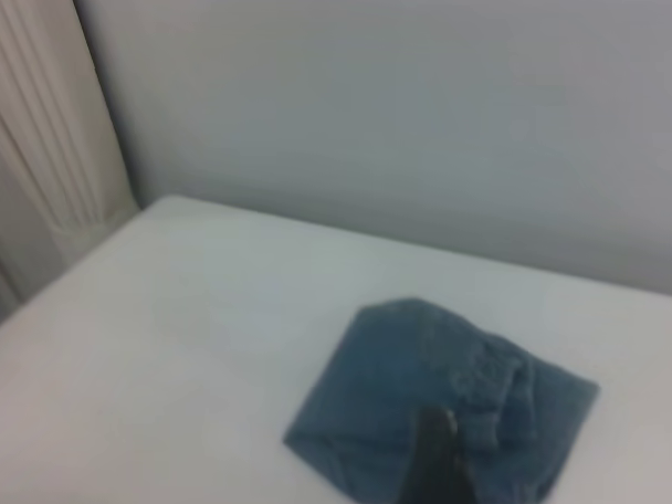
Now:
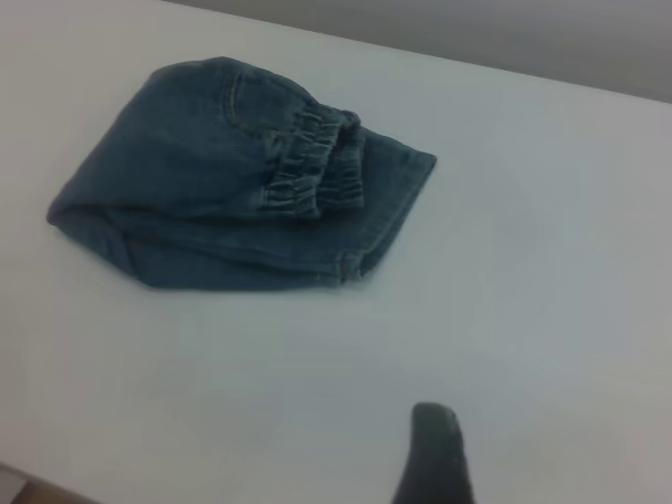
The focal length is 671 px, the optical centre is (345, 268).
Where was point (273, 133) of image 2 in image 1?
[458, 374]
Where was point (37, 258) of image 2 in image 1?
[277, 474]
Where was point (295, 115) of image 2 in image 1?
[476, 358]
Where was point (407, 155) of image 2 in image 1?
[572, 384]
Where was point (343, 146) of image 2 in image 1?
[516, 384]
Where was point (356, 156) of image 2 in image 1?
[528, 393]
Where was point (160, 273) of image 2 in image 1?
[372, 494]
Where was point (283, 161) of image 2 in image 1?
[468, 401]
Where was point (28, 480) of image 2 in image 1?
out of view
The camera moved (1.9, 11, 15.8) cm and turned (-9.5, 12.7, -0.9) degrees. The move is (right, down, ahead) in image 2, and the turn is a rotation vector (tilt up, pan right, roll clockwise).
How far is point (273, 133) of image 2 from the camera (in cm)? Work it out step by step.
Same point in image 1: (458, 374)
Lens distortion: small
With the camera's turn undone = (458, 374) rotated by (9.5, -12.7, 0.9) degrees = (307, 261)
Parallax in y = 261 - 133 = 128 px
Pixels from centre = 261 - 268 = -7 px
Depth = (focal length * move down - pixels from centre * move ahead) / parallax = (671 * 11 - (-7) * 15.8) / 128 = (7381 - (-110.6)) / 128 = 7491.6 / 128 = 58.5 cm
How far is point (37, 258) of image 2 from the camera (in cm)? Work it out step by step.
Same point in image 1: (277, 474)
Lens distortion: small
With the camera's turn undone = (277, 474) rotated by (9.5, -12.7, 0.9) degrees = (123, 361)
Parallax in y = 361 - 258 = 103 px
Pixels from centre = 361 - 268 = 93 px
Depth = (focal length * move down - pixels from centre * move ahead) / parallax = (671 * 11 - 93 * 15.8) / 103 = (7381 - 1469.4) / 103 = 5911.6 / 103 = 57.4 cm
